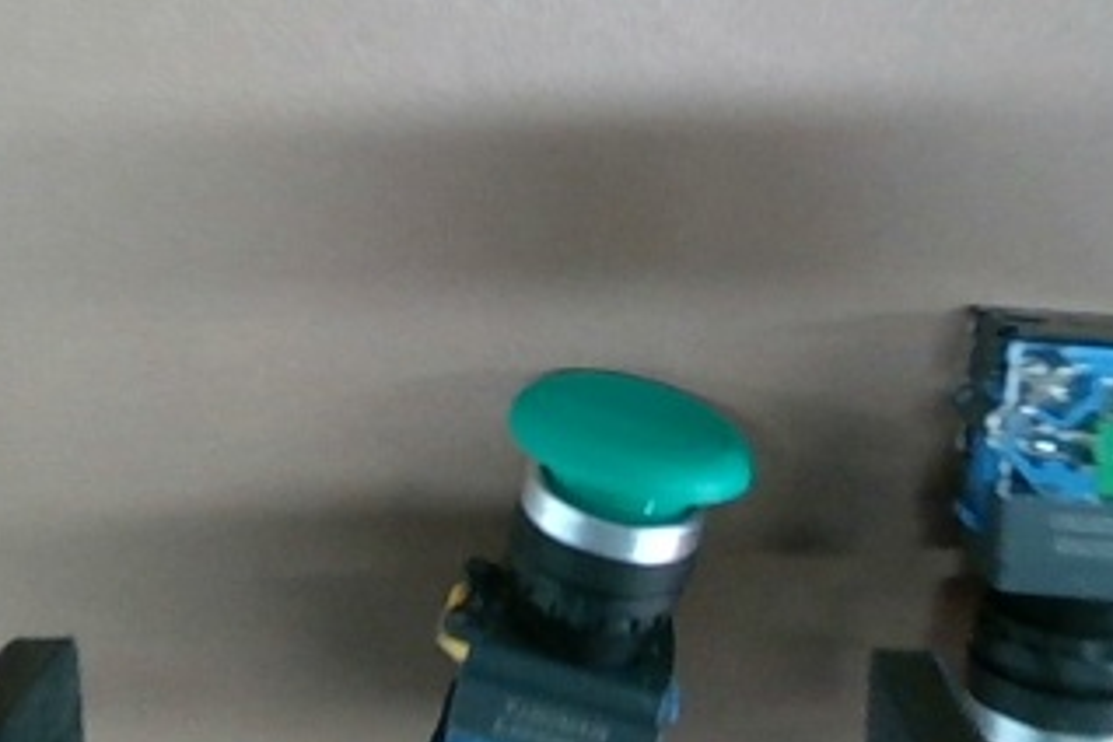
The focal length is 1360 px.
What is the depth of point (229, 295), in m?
0.23
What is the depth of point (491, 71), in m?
0.22
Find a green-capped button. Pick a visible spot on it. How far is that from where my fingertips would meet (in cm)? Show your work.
Where the fingertips would meet: pixel (486, 684), depth ≈ 16.4 cm
Green-capped button: pixel (631, 449), depth ≈ 20.4 cm
Ahead = object depth - fingertip depth = 20.4 - 16.4 = 4.0 cm
Right of the fingertips ≈ 1.9 cm
Down from the fingertips ≈ -2.1 cm
Straight-line distance = √(ahead² + right² + down²) = √(4.0² + 1.9² + (-2.1)²) = 4.9 cm
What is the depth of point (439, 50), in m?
0.22
